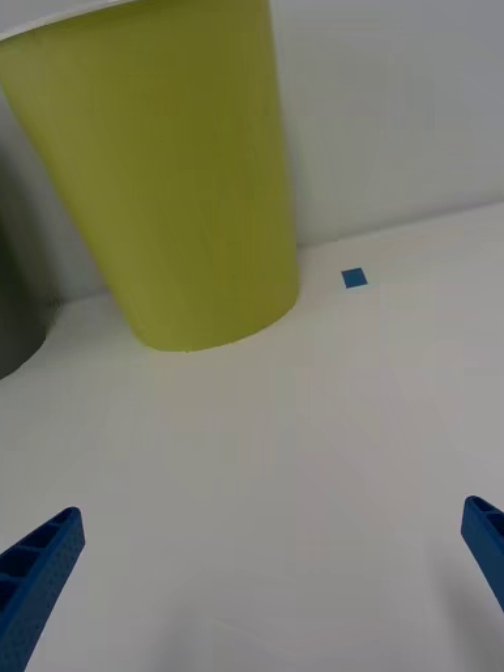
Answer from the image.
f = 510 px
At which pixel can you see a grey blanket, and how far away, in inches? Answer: Not visible
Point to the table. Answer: (355, 446)
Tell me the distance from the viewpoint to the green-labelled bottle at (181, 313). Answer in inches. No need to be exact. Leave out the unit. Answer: Not in frame
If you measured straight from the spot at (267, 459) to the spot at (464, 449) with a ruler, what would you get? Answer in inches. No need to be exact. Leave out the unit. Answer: 4
